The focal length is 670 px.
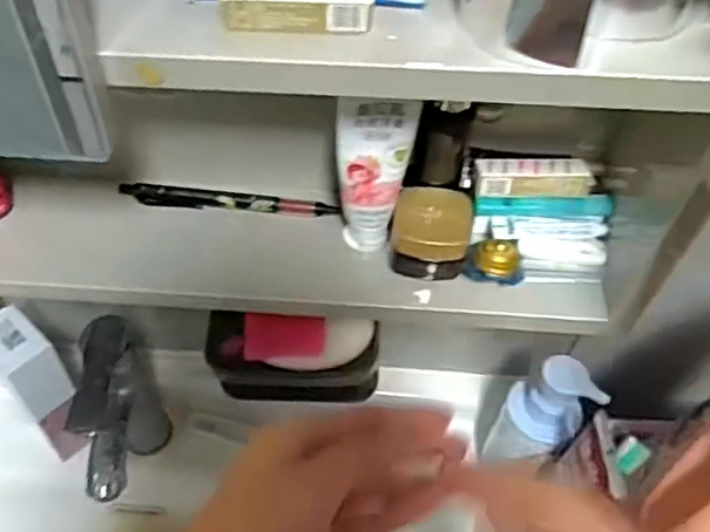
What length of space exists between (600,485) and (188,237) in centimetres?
32.7

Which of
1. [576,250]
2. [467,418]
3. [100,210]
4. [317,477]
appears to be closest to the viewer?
[317,477]

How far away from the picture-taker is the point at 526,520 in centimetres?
24.7

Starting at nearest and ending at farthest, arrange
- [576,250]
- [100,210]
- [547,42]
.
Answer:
[547,42] → [576,250] → [100,210]

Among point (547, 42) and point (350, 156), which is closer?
point (547, 42)

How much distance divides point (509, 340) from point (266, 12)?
1.475 ft

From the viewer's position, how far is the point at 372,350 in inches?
20.17

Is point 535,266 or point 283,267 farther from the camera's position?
point 283,267

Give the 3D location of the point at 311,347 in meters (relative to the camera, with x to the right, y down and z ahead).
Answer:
(-0.033, 0.061, 0.505)

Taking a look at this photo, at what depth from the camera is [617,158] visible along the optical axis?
0.418 meters

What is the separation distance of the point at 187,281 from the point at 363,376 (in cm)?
15.2

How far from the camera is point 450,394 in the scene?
655mm

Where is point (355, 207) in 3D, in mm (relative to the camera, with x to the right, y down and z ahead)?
(-1, -34, 391)

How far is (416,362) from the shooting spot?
0.661 metres

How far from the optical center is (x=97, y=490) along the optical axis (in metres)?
0.499

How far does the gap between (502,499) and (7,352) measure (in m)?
0.417

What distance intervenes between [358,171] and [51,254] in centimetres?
21.8

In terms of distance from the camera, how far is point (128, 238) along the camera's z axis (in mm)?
465

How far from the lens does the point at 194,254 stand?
481 mm

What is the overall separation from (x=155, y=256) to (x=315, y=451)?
0.858ft

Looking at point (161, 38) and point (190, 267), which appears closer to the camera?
point (161, 38)

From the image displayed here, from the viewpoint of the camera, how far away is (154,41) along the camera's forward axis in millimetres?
272

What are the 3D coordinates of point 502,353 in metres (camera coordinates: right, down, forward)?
(0.137, 0.082, 0.648)
